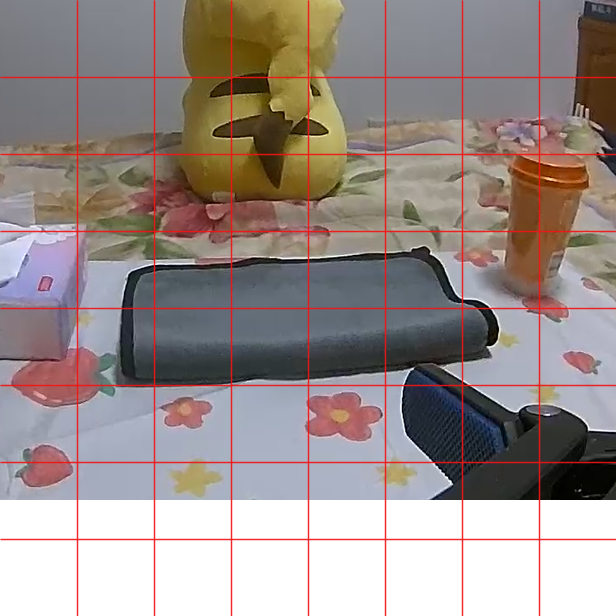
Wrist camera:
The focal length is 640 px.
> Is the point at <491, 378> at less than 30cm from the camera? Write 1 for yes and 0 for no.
0
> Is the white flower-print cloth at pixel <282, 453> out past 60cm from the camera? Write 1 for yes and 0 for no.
0
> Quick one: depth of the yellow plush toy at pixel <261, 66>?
About 82.6cm.
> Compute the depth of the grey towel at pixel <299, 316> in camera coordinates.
About 53.7cm.
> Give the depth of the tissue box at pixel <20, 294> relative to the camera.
About 44.9cm.
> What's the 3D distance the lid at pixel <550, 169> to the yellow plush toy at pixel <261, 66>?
About 42.1cm.
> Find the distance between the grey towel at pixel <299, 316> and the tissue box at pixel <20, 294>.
About 22.8cm.
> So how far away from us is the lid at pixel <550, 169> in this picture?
About 57.3cm.
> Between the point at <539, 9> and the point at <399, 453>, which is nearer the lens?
The point at <399, 453>.
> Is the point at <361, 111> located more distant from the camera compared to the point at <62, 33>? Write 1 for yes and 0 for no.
1
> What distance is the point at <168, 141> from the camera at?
About 106.4cm.
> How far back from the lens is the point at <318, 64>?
About 90.7cm.
